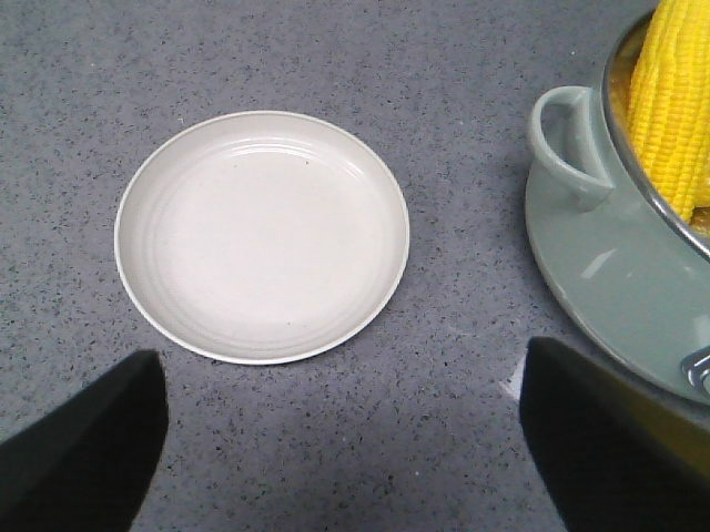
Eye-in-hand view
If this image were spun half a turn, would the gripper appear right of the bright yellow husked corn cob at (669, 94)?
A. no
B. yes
B. yes
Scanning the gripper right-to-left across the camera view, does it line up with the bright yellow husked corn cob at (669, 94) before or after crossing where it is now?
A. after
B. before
B. before
